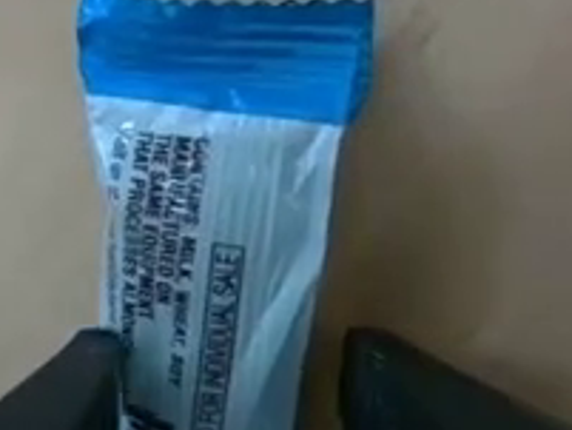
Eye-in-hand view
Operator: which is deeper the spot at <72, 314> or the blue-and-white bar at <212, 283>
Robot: spot at <72, 314>
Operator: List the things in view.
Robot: A blue and white wrapped snack with printed text, two dark gripper fingers at the bottom edge, and a plain tan surface are in view.
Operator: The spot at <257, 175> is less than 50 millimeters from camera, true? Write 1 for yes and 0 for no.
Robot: 0
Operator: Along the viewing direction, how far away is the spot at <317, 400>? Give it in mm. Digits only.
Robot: 111
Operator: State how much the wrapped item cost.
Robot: I can't tell what it cost from this photo.
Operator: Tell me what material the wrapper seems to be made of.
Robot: It seems to be made of thin, shiny plastic film.
